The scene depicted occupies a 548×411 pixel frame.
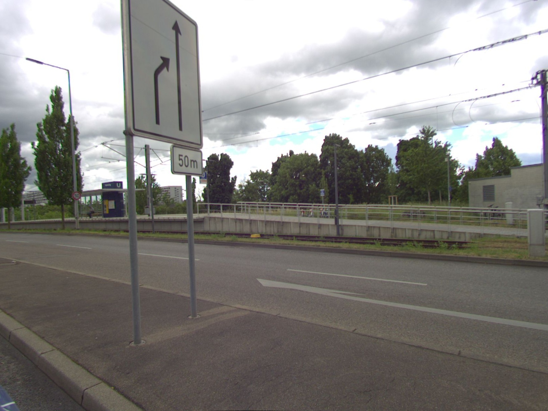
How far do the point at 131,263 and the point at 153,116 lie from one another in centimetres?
717

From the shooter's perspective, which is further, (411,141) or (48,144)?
(411,141)

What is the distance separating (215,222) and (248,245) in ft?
35.1

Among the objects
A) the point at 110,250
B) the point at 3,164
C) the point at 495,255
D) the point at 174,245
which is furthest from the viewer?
the point at 3,164

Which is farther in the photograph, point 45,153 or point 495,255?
point 45,153

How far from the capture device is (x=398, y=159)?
43.0 metres

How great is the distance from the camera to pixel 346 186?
43.7 metres

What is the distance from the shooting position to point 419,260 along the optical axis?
9.40 metres

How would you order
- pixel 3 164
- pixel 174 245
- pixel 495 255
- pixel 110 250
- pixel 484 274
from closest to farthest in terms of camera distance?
pixel 484 274 < pixel 495 255 < pixel 110 250 < pixel 174 245 < pixel 3 164

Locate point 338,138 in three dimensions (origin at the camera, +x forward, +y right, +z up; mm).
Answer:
(47764, 8772, 8937)

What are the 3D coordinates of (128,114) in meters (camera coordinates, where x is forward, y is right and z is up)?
(3.24, -1.42, 0.86)

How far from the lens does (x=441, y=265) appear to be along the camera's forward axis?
8614 mm

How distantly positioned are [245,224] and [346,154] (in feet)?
87.5

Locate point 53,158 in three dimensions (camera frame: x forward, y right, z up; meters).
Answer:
(23.91, -16.10, 3.34)

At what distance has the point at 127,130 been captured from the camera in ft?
10.7

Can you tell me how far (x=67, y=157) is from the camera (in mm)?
24453

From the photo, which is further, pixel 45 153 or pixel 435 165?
pixel 435 165

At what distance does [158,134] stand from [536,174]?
95.8 ft

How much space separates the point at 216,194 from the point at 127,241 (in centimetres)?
4007

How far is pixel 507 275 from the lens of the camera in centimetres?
725

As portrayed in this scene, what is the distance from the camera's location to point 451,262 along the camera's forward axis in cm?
890

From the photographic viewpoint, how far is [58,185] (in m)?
24.0

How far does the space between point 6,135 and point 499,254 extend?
38900mm
